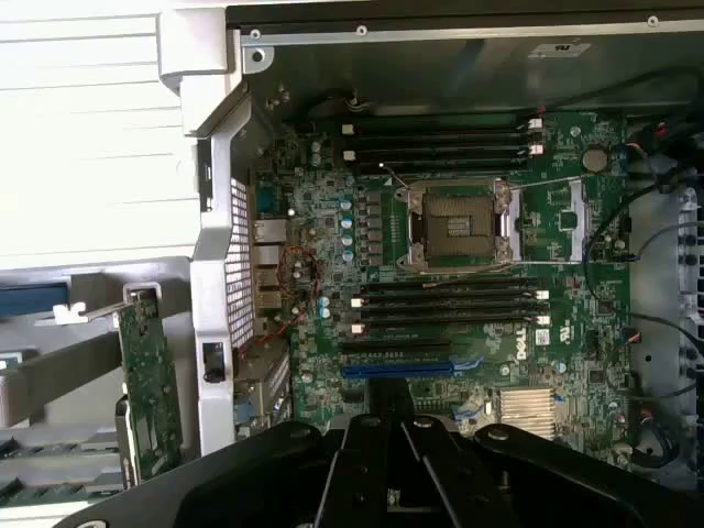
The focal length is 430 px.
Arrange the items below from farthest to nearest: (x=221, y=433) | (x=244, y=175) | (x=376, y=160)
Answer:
(x=376, y=160), (x=244, y=175), (x=221, y=433)

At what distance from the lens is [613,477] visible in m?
0.086

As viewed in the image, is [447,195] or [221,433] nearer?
[221,433]

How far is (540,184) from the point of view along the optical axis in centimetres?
35.7

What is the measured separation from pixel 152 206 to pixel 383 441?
343mm

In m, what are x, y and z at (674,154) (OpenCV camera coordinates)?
(0.273, -0.097, 0.362)

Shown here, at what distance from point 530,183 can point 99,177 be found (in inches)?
14.49

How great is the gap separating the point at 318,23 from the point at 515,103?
0.201 m

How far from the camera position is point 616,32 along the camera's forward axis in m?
0.204

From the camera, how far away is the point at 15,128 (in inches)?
14.60

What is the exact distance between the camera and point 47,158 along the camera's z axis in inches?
14.65

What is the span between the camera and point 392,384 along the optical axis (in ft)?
0.480

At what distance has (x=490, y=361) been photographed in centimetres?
36.4

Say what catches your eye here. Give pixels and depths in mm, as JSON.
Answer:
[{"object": "socket", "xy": [458, 227], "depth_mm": 355}]

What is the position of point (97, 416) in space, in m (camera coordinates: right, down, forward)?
(-0.220, 0.128, 0.371)

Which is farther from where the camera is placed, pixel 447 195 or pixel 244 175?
pixel 447 195

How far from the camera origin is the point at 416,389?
1.198 feet

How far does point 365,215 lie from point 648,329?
0.269 m
